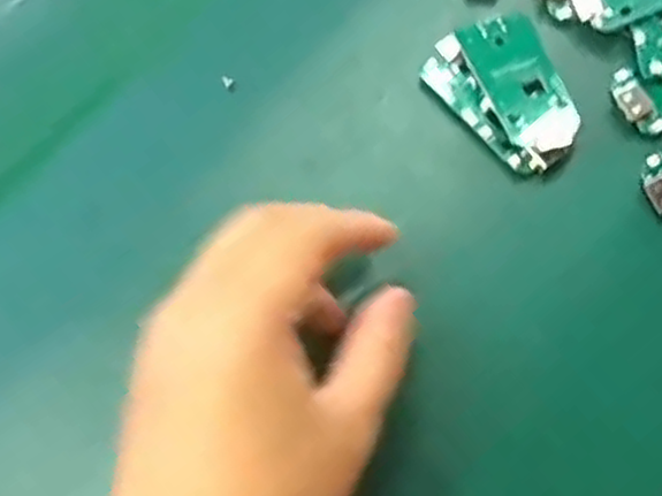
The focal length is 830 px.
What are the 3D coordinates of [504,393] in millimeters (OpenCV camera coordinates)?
(78, 65, 362)

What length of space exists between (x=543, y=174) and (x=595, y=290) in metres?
0.069

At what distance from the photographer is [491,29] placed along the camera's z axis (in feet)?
1.068

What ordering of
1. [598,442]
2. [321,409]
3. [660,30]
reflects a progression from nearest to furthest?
[321,409] → [660,30] → [598,442]

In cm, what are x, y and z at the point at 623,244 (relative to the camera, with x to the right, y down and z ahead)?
(12.5, -0.1, 34.2)

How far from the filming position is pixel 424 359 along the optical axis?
37.3cm

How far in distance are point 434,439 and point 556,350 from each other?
6.7cm

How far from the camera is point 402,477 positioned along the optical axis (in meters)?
0.361

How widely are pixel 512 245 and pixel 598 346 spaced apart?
58 mm

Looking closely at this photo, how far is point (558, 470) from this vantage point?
350mm

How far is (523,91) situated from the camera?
1.029 ft

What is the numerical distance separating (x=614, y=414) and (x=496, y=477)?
0.058m

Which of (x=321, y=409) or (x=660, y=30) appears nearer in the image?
(x=321, y=409)

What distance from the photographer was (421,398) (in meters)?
0.370

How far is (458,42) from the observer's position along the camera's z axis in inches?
12.73

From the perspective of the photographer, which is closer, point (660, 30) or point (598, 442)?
point (660, 30)

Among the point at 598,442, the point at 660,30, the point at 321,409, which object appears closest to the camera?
the point at 321,409

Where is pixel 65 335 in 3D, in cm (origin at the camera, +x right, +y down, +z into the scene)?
(-21.2, 7.2, 69.9)

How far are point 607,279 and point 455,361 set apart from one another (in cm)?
7.7

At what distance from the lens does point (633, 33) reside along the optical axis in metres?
0.315

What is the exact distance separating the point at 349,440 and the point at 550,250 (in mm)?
163

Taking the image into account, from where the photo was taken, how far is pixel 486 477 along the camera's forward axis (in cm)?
35.6

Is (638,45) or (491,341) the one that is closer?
(638,45)
